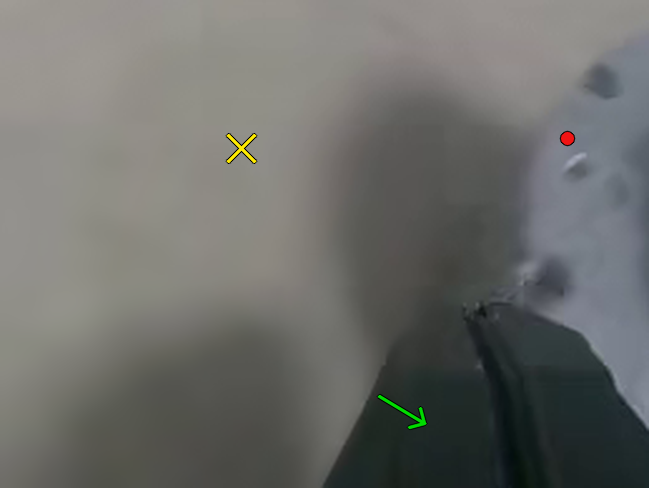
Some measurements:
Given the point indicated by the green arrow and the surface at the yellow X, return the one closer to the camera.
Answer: The point indicated by the green arrow.
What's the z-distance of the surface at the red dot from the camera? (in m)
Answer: 0.130 m.
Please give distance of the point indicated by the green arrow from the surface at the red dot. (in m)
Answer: 0.069 m.
